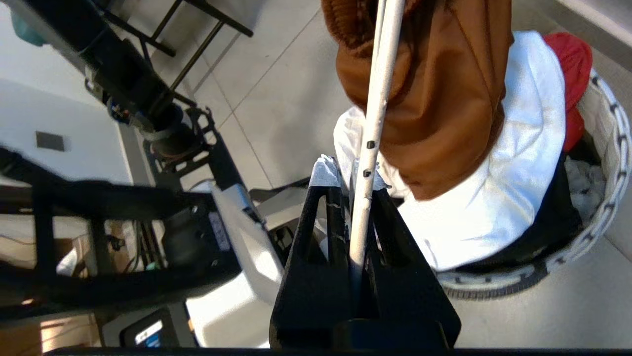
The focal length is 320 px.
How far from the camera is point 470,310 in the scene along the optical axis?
0.722 meters

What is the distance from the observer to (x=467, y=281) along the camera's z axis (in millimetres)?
407

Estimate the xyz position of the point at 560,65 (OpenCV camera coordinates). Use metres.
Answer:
(0.277, -0.129, 0.365)

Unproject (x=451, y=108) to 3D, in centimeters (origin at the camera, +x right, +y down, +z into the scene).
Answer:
(13.8, -7.2, 33.3)

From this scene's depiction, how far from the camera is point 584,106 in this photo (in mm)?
414

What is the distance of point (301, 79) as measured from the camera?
108.8 cm

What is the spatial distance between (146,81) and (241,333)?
1.297 feet

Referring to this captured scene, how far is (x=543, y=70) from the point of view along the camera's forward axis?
1.208 ft

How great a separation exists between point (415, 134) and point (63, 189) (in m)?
0.328

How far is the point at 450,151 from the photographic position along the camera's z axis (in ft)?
1.179

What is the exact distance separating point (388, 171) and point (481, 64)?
0.244 metres

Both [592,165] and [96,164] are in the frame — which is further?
[96,164]

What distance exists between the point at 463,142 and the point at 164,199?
0.999ft

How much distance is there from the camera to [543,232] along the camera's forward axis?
391 millimetres

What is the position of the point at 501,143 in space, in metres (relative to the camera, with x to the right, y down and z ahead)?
(0.228, -0.042, 0.397)

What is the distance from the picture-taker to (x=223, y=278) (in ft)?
0.861

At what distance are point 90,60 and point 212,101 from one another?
3.134 feet

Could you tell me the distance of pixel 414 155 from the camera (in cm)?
38.7

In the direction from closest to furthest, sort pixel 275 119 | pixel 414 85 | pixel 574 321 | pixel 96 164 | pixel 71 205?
pixel 71 205
pixel 414 85
pixel 574 321
pixel 275 119
pixel 96 164

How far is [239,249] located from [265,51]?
1067 millimetres

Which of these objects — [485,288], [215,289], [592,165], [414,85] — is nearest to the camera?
[215,289]

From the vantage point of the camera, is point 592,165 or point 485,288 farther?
point 592,165

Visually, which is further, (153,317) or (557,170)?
(153,317)
